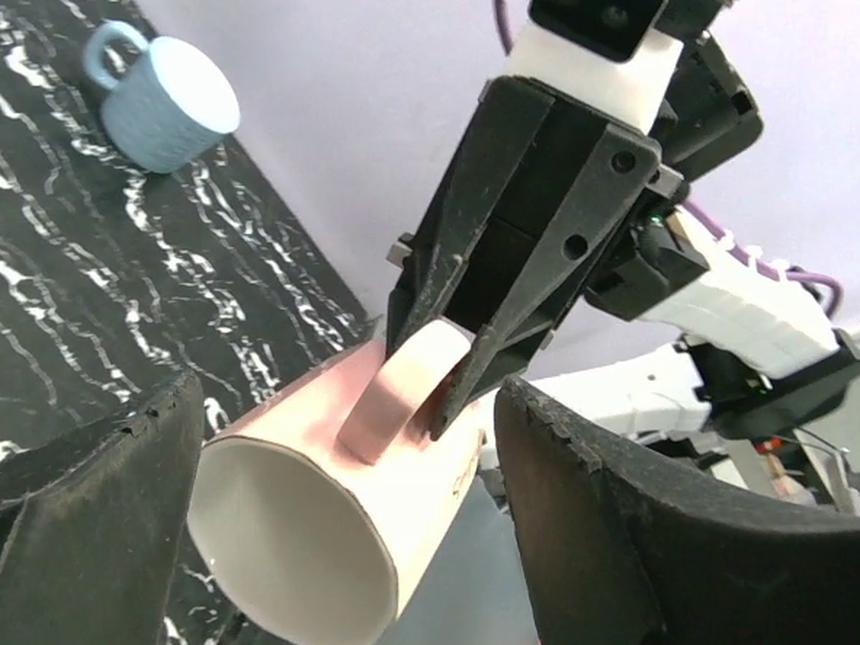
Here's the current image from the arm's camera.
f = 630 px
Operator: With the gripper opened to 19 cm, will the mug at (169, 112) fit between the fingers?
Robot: yep
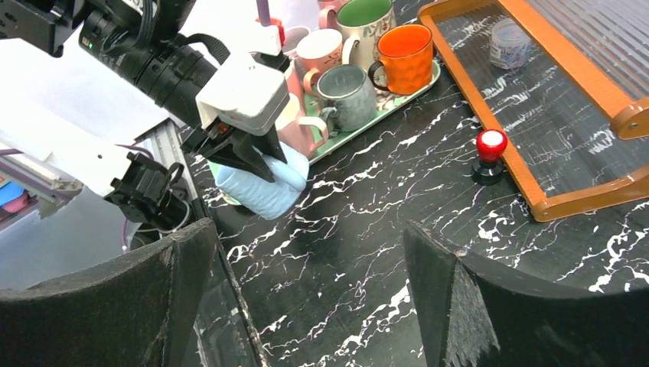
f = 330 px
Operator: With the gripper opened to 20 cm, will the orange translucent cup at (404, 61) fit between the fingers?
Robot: yep
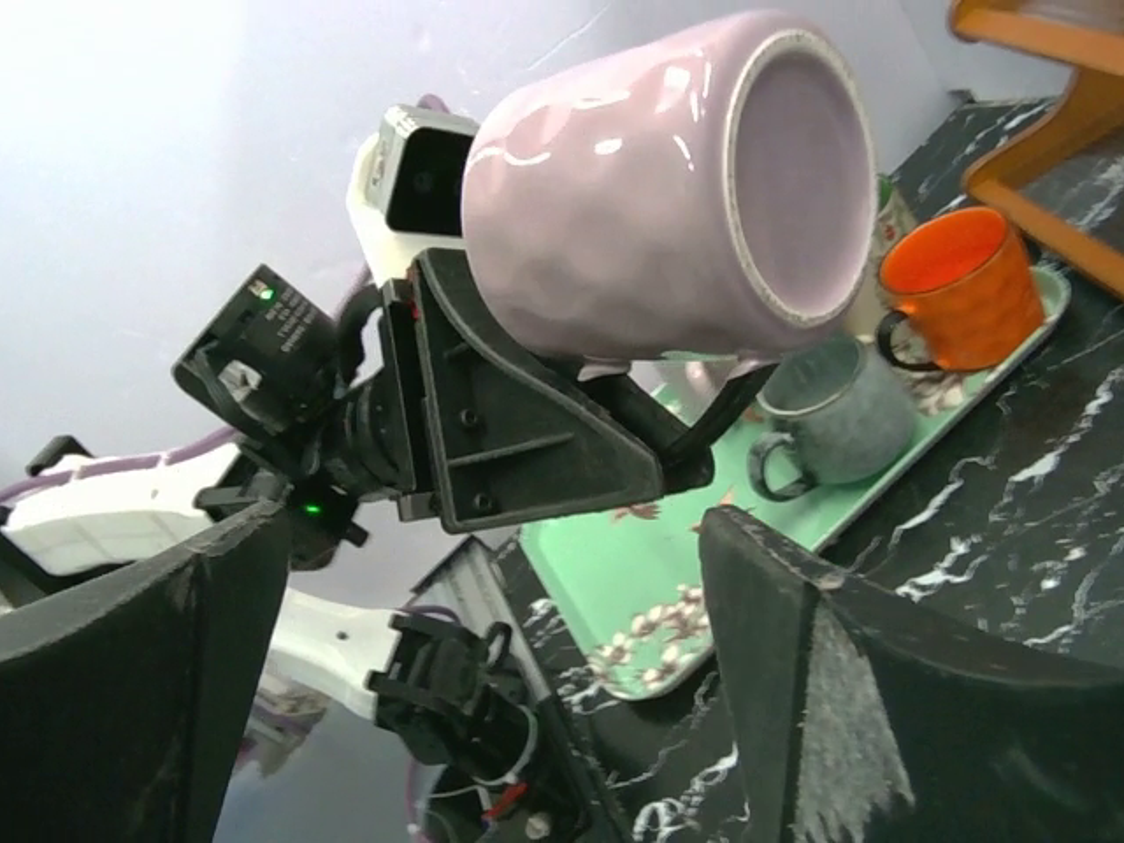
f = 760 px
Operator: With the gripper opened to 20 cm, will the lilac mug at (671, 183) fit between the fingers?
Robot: yep
